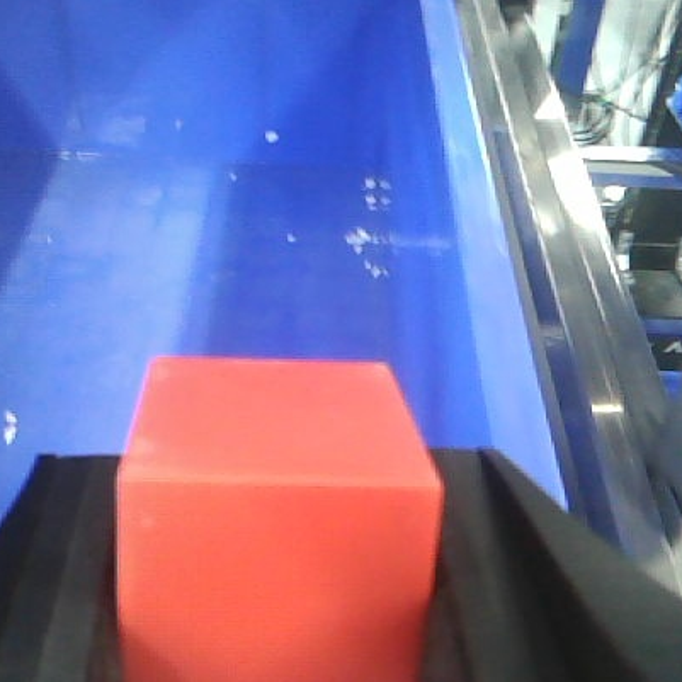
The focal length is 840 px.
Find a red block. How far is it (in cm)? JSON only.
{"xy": [283, 488], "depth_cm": 8.4}
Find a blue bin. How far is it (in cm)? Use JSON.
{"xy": [33, 160], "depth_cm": 63.4}
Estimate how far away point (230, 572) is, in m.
0.085
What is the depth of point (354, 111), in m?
0.607
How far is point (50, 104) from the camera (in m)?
0.620
